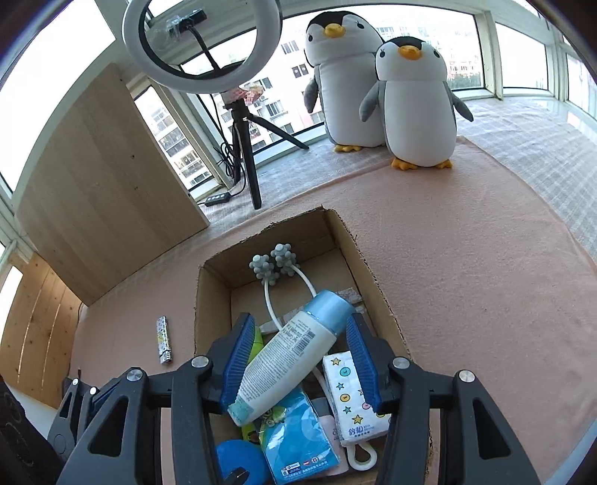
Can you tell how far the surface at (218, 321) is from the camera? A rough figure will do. Around 24 cm.
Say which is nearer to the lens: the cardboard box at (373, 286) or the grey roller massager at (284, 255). The cardboard box is the nearer one.
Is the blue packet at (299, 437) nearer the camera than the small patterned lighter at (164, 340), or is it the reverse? Closer: the blue packet
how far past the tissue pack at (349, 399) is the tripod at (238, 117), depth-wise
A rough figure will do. It's 20 cm farther away.
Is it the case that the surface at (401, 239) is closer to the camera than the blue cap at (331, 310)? No.
